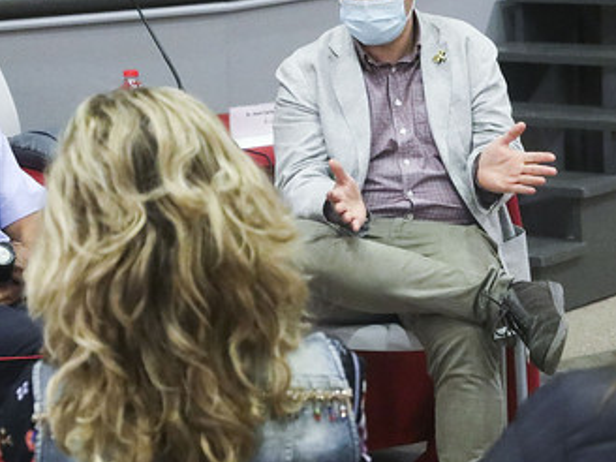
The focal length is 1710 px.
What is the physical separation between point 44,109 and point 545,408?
3.46 m

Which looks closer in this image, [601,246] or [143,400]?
[143,400]

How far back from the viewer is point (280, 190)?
11.2ft

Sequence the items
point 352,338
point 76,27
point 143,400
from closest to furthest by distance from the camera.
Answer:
point 143,400 → point 352,338 → point 76,27

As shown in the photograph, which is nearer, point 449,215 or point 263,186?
point 263,186

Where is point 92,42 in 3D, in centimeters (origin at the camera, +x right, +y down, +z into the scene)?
(-58, -51, 468)

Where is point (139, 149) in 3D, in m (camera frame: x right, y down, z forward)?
(-0.18, -0.09, 1.86)

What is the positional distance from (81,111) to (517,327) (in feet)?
4.66

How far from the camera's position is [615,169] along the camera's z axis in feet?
16.3

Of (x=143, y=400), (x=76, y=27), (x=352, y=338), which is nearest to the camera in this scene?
(x=143, y=400)

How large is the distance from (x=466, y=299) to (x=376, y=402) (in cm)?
50

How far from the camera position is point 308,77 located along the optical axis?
349 cm

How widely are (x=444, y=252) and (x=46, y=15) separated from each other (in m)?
1.77

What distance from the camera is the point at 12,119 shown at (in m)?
4.13

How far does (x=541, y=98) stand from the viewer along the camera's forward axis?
5.53 m

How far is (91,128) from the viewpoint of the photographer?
1897mm

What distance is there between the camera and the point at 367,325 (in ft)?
10.7

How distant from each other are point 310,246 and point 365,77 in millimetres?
411

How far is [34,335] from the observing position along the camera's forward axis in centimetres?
284

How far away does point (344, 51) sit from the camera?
3475mm

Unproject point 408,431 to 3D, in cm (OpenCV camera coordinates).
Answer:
(21, 42, 359)

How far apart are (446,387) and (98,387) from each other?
154cm

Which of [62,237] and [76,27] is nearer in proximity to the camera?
[62,237]
